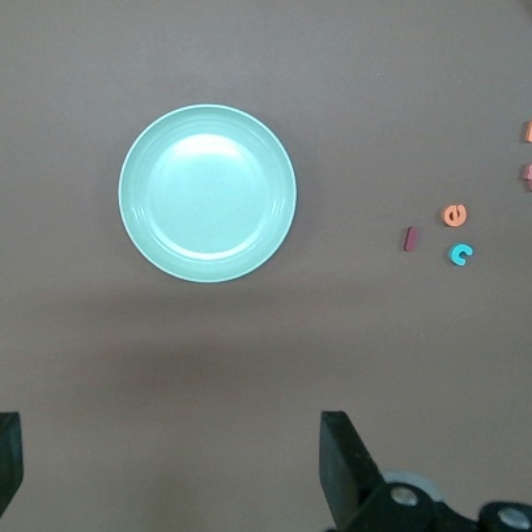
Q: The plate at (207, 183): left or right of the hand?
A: To reach the plate at (207, 183), the hand has to go right.
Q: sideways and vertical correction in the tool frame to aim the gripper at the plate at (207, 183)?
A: To center the plate at (207, 183) on the tool axis, the gripper moves 1.3 cm to the right and 8.1 cm up.
